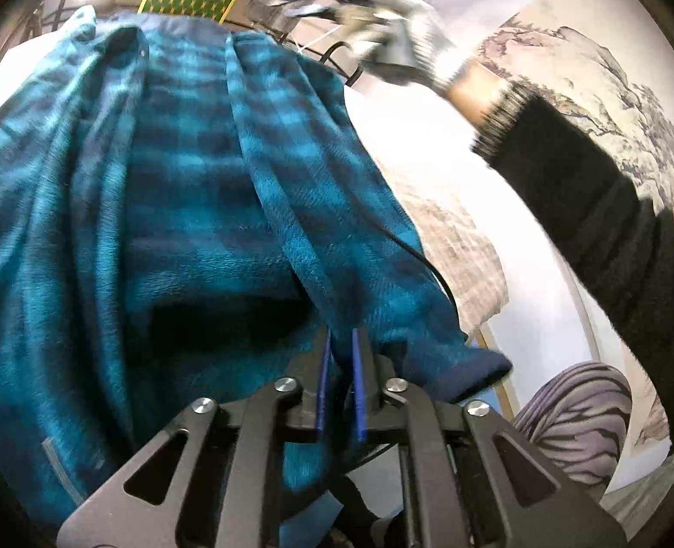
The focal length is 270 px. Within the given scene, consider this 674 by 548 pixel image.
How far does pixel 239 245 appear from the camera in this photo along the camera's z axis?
0.494 feet

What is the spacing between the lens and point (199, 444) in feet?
0.171

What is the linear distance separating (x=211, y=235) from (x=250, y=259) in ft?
0.097

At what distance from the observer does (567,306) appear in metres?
0.830

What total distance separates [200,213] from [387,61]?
22.1cm

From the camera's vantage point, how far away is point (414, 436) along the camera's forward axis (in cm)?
5.9

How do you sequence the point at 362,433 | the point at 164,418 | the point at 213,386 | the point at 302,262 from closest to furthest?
1. the point at 362,433
2. the point at 164,418
3. the point at 213,386
4. the point at 302,262

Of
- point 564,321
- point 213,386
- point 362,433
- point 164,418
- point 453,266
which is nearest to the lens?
point 362,433

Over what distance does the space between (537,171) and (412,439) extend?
0.235 metres

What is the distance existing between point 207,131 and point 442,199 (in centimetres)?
48.1

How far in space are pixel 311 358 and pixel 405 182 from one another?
402mm

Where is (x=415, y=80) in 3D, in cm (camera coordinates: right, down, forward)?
(8.0, -19.8, 21.2)

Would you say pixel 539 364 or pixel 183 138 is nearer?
pixel 183 138

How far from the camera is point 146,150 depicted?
0.456 ft

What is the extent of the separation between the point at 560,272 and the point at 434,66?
110.8 cm

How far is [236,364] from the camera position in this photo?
0.418ft

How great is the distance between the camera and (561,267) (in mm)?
841

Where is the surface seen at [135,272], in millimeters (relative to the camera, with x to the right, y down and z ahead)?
(-102, 0, 106)

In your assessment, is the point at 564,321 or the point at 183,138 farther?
the point at 564,321

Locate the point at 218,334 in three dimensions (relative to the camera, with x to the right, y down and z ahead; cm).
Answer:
(-6.2, 3.2, 12.8)

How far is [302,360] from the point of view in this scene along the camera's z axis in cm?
9.7

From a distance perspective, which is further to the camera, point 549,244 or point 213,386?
point 549,244

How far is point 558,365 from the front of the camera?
2.835ft
